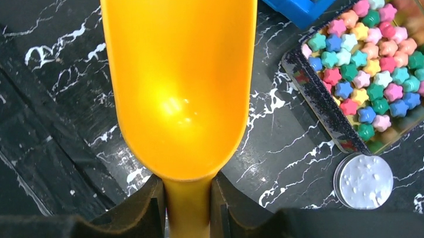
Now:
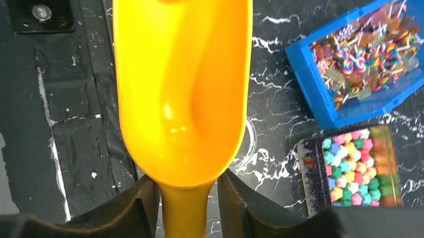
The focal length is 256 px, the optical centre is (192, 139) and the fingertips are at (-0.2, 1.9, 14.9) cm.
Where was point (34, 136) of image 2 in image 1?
[4, 182]
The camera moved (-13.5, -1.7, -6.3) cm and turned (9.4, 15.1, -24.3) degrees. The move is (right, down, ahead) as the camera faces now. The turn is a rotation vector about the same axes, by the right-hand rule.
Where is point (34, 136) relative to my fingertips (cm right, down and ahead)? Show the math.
Match in image 1: (4, 182)
Lens distortion: small
With the camera's turn undone = (4, 182) rotated by (-9.4, -15.1, 24.3) degrees = (-144, 119)
Parallax in x = -144 - 34 = -178 px
Pixels from centre = -144 - 192 = -336 px
Depth = (focal length × move right - pixels from centre × move ahead) / parallax = (256 × (-13.5) - (-336) × (-6.3)) / (-178) = (-3456 - 2116.8) / (-178) = -5572.8 / (-178) = 31.3 cm
Right of the camera ≈ -19.6 cm
Down from the camera ≈ -0.4 cm
From the fingertips = (right, down, depth) - fingertips = (-19.6, -0.4, 31.3) - (-0.2, 1.9, 14.9) = (-19.4, -2.3, 16.4) cm
Between the fingers? no
